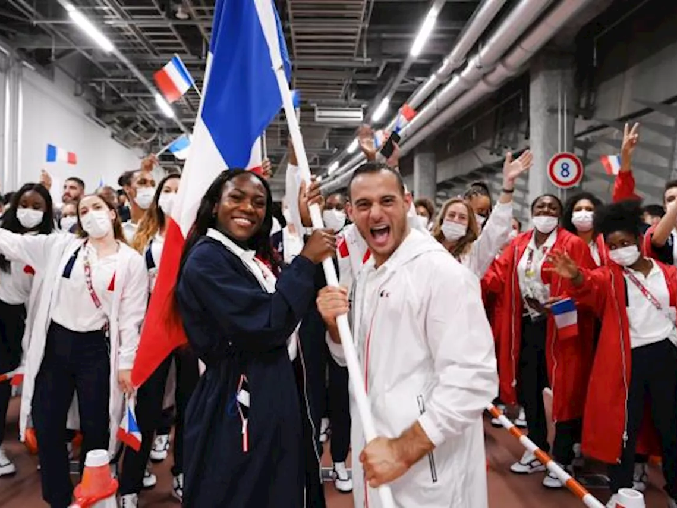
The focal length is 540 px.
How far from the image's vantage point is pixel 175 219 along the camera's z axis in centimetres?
197

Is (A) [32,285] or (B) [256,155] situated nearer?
(B) [256,155]

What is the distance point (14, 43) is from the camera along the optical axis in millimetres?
8412

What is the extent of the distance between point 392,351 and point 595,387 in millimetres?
2166

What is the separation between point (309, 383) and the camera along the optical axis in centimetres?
316

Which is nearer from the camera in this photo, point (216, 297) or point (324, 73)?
point (216, 297)

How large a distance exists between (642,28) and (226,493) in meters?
7.05

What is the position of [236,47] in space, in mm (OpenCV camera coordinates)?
(-401, -812, 2118)

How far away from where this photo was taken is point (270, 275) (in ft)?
6.31

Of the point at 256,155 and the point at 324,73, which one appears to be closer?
the point at 256,155

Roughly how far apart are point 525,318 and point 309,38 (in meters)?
4.90

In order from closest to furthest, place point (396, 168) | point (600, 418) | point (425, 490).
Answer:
point (425, 490), point (396, 168), point (600, 418)

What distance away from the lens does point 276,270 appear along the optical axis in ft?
7.06

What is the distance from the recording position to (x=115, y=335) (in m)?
2.82

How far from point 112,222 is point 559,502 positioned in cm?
317

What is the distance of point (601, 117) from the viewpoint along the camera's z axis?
288 inches

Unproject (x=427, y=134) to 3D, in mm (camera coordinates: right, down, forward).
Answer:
(1948, -2620, 11799)

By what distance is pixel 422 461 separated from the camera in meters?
1.51

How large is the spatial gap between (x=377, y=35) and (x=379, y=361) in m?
7.56

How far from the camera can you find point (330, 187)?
21247 mm

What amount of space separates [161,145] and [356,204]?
15.7 meters

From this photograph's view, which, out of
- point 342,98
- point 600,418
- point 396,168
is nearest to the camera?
point 396,168

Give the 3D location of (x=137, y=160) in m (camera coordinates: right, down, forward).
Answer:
(-6.32, -2.95, 16.86)
